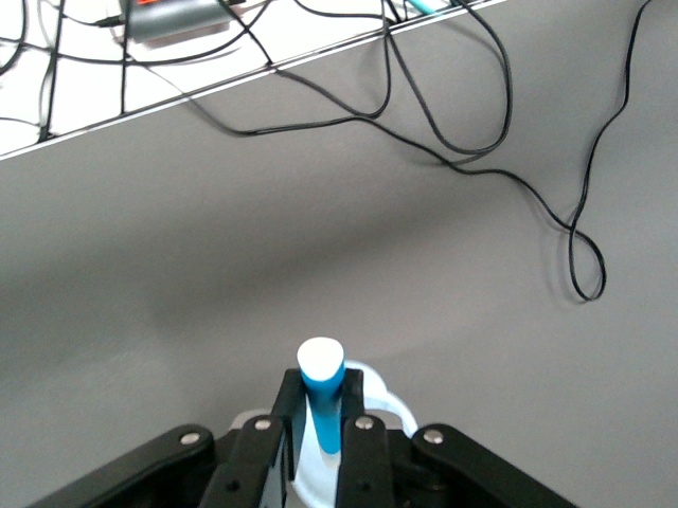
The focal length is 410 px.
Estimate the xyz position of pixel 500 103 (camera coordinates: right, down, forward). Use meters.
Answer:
(0.160, -0.154, 0.412)

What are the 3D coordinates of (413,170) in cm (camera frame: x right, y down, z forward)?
(7.0, -8.2, 39.7)

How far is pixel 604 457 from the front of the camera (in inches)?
15.68

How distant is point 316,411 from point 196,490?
61 mm

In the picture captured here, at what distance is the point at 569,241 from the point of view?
1.324ft

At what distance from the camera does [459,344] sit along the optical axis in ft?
1.278

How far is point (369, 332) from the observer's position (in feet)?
1.250

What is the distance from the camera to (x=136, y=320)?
1.178 feet

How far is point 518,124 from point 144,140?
362 millimetres

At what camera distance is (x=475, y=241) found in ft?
1.308

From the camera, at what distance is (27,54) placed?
0.382 meters

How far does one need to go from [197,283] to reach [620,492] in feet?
1.487

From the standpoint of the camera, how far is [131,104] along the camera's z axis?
380 mm

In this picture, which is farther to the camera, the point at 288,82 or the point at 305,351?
the point at 288,82

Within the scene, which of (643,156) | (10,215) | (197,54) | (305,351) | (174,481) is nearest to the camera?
(174,481)

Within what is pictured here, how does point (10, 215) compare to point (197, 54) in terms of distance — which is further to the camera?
point (197, 54)

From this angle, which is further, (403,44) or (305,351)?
(403,44)

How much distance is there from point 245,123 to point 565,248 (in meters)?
0.336

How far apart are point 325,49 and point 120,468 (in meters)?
0.394

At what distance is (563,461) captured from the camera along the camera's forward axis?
0.393m

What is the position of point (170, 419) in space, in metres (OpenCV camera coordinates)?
(-0.150, 0.144, 0.356)

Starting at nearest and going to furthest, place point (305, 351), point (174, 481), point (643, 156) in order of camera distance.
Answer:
1. point (174, 481)
2. point (305, 351)
3. point (643, 156)

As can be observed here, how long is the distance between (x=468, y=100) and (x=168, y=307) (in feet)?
1.145
